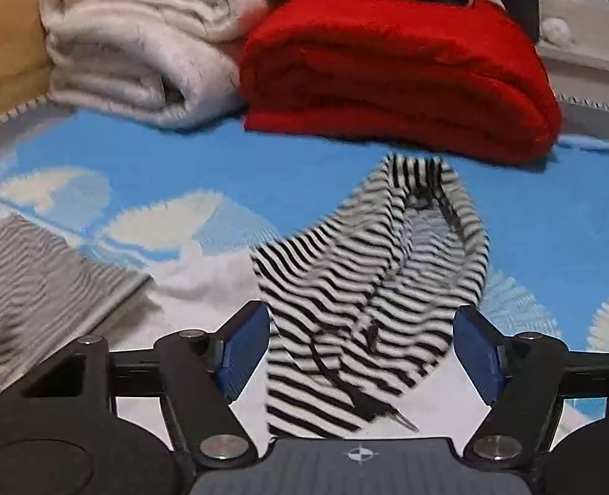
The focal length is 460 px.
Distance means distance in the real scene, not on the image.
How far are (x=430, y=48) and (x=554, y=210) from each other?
309 millimetres

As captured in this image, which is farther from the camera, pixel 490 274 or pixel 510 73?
pixel 510 73

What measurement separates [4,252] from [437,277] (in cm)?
53.3

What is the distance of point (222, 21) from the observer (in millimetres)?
791

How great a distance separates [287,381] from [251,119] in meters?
0.585

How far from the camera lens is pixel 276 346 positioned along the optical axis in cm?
40.6

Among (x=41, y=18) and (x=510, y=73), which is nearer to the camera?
(x=510, y=73)

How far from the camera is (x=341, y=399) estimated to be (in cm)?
36.2

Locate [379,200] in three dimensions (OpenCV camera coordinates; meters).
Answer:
(0.091, -0.057, 0.561)

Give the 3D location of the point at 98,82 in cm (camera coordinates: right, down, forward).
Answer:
(-46.7, -35.1, 91.6)

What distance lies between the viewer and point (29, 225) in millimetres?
566

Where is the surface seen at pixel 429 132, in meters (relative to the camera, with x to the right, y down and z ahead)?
(0.208, -0.192, 0.742)

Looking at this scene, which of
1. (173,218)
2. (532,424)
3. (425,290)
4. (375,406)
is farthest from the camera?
(173,218)

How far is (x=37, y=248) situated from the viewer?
52.2 centimetres

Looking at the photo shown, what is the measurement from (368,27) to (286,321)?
48.0 cm

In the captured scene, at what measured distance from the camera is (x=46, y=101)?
3.354ft

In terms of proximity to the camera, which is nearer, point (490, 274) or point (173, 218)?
point (490, 274)

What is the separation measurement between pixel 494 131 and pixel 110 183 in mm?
624

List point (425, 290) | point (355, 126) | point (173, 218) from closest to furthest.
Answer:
point (425, 290) → point (173, 218) → point (355, 126)

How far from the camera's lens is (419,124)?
74.2cm

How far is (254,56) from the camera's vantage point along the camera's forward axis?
2.464 feet

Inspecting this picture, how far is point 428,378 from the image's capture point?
37.1 centimetres

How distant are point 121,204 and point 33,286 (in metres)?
0.208
